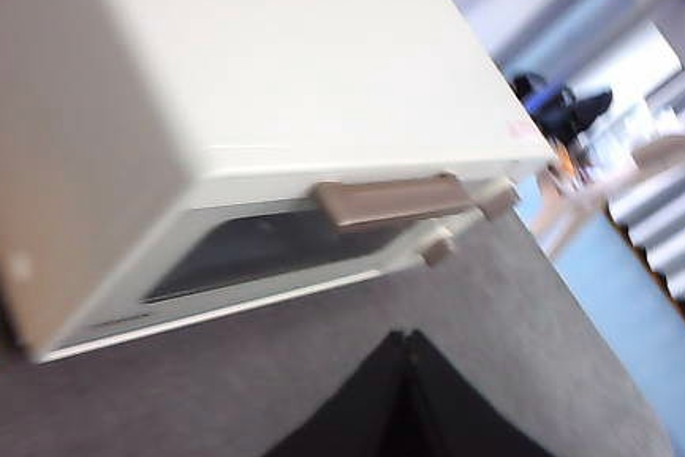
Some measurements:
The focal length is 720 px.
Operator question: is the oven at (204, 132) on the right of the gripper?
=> nope
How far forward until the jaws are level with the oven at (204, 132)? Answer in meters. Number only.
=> 0.200
